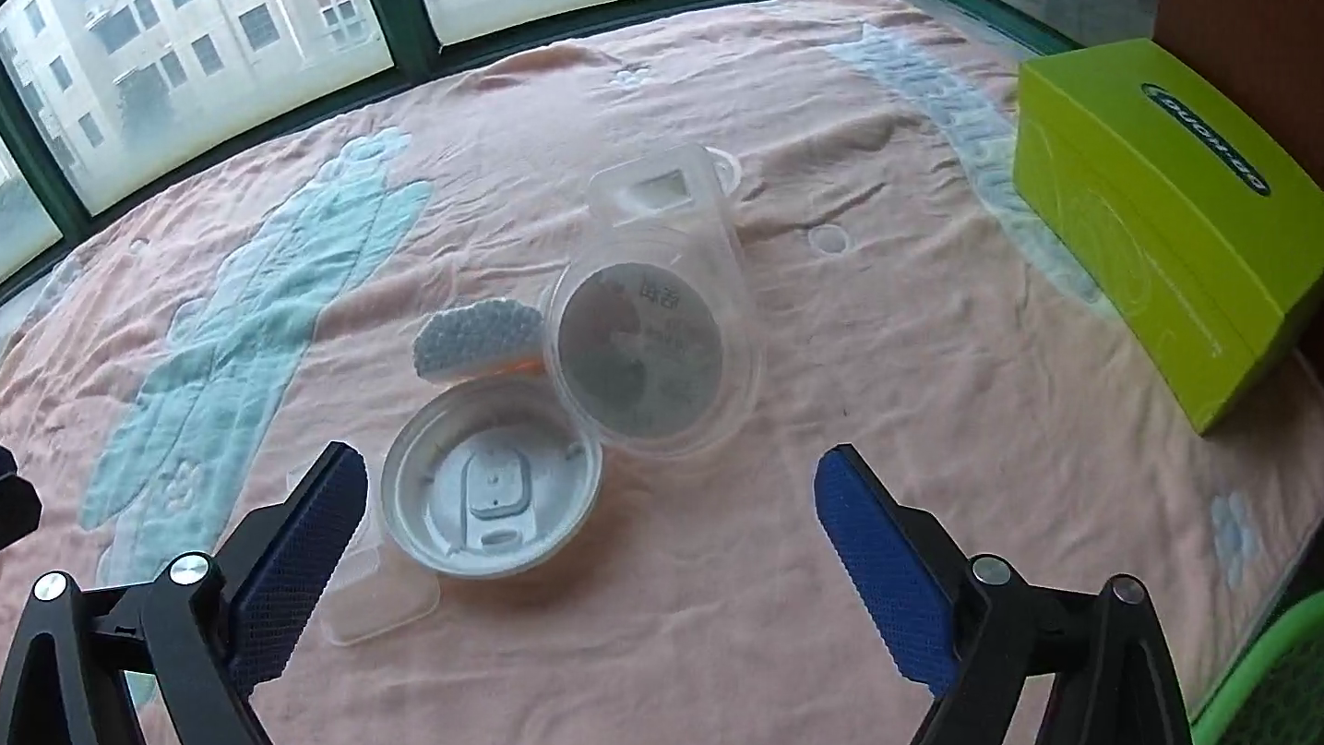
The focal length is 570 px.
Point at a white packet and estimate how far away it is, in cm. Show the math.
Location: (476, 340)
Opposite edges: (413, 350), (544, 328)
Apparent size = √((544 − 413)² + (350 − 328)²) = 133 px
Real size ≈ 5.4 cm
Depth = focal length × real size / apparent size = 570 × 5.4 / 133 = 23.1 cm
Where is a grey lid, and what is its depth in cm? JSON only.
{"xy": [495, 507], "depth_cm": 21.7}
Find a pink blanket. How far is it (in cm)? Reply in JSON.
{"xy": [679, 710], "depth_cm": 15.0}
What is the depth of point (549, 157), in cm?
41.4
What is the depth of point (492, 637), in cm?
18.2
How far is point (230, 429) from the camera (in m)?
0.285
